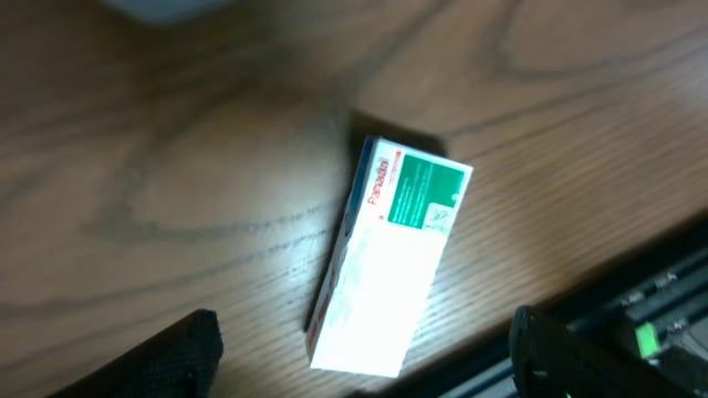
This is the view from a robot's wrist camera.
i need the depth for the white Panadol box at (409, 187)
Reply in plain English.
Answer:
The distance between the lens and the white Panadol box at (409, 187) is 170 millimeters.
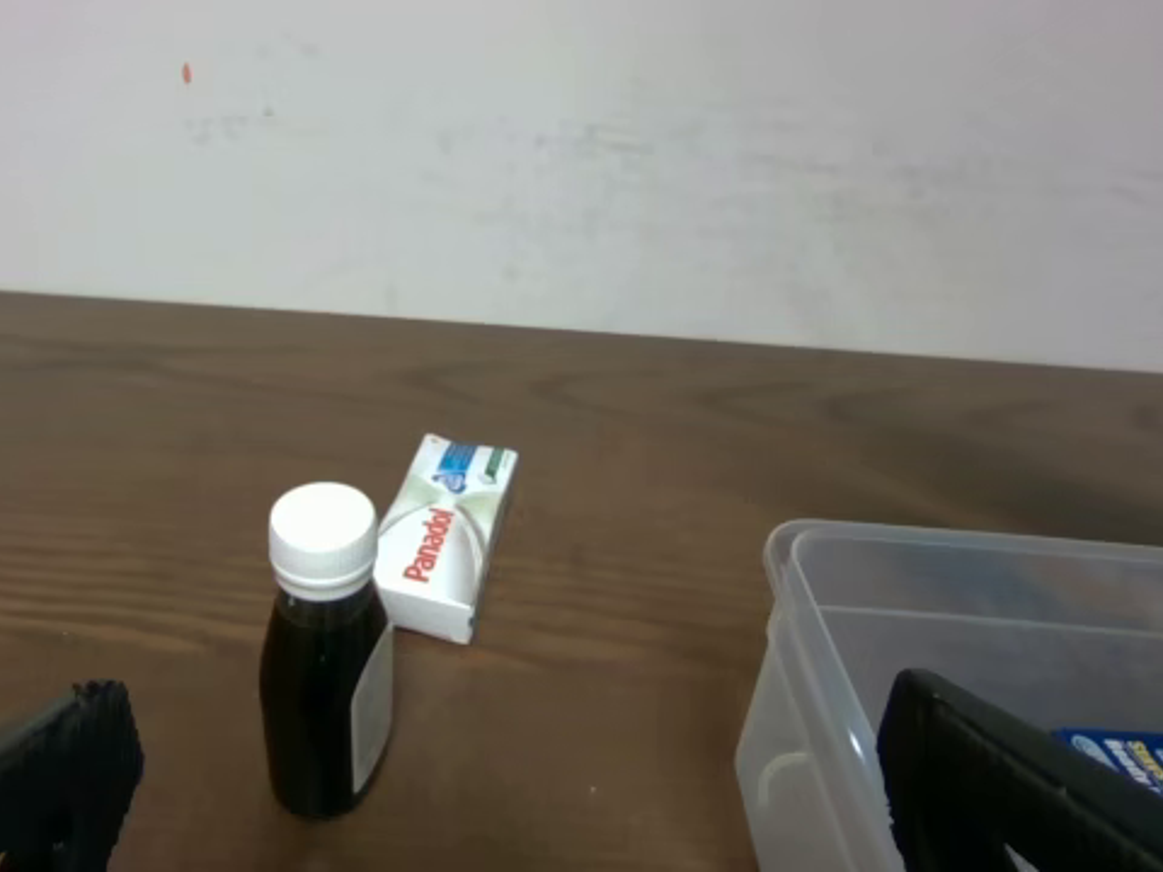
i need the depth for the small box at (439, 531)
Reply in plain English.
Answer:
The distance between the lens and the small box at (439, 531) is 347 millimeters.
